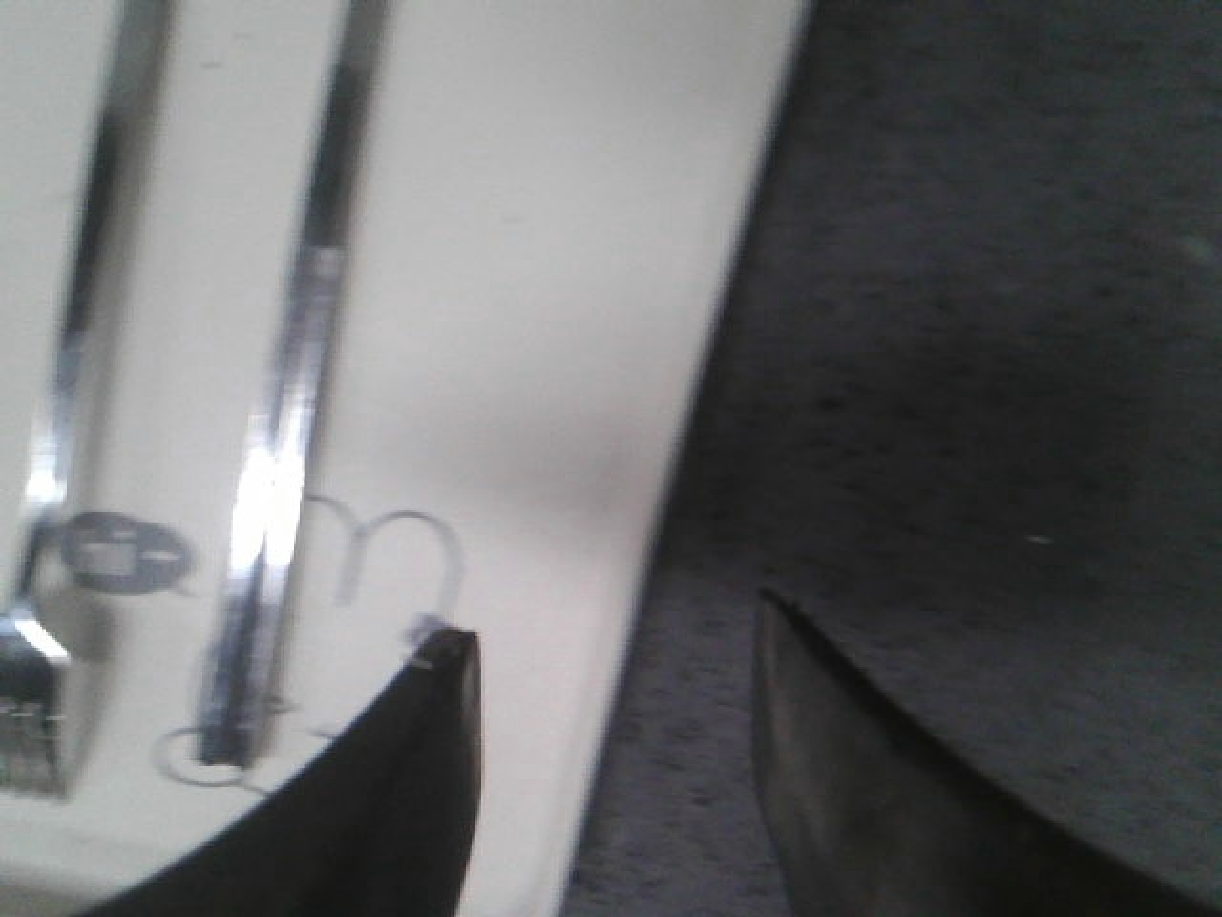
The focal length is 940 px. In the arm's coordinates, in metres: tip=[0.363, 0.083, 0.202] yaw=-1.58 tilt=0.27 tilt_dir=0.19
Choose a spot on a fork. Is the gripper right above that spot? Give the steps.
Fork: at (35, 663)
Going straight down, the gripper lands at: (646, 551)
Offset right in the image ≈ -0.127 m
Offset up in the image ≈ -0.019 m
Image right, in the arm's axes = (cos(yaw), sin(yaw)) = (cos(-1.58), sin(-1.58)) = (-0.009, -1.000)
Image up, in the arm's axes = (-sin(yaw), cos(yaw)) = (1.000, -0.009)
Move = offset right · image right + offset up · image up = -0.127 · (-0.009, -1.000) + (-0.019) · (1.000, -0.009) = (-0.018, 0.127) m
Target = tip + move = (0.363, 0.083) + (-0.018, 0.127) = (0.345, 0.210) m
Length of the move = √((-0.018)² + 0.127²) = 0.128 m
Lined up (within 0.02 m)? 0.128 ≥ 0.02, so no
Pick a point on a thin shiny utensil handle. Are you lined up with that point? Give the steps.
Thin shiny utensil handle: at (264, 526)
Going straight down, the gripper lands at: (646, 551)
Offset right in the image ≈ -0.083 m
Offset up in the image ≈ 0.006 m
Image right, in the arm's axes = (cos(yaw), sin(yaw)) = (cos(-1.58), sin(-1.58)) = (-0.009, -1.000)
Image up, in the arm's axes = (-sin(yaw), cos(yaw)) = (1.000, -0.009)
Move = offset right · image right + offset up · image up = -0.083 · (-0.009, -1.000) + 0.006 · (1.000, -0.009) = (0.007, 0.083) m
Target = tip + move = (0.363, 0.083) + (0.007, 0.083) = (0.370, 0.166) m
Length of the move = √(0.007² + 0.083²) = 0.083 m
Lined up (within 0.02 m)? 0.083 ≥ 0.02, so no
